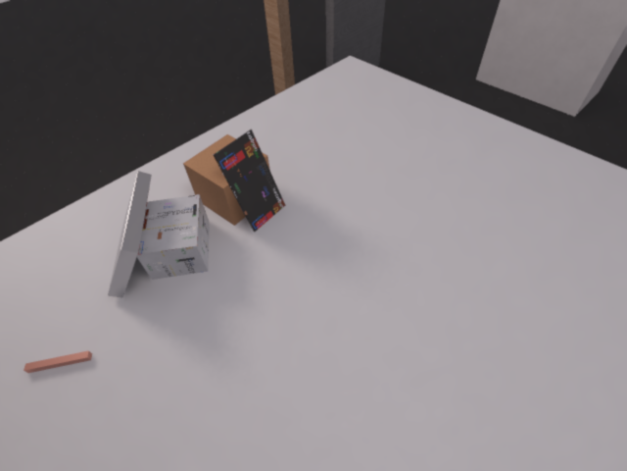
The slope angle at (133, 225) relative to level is 32 degrees.
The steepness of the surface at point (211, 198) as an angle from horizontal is 90 degrees.
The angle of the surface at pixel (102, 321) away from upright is 90 degrees.
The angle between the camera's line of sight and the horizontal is 50 degrees.
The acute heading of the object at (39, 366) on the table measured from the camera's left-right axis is 12 degrees.
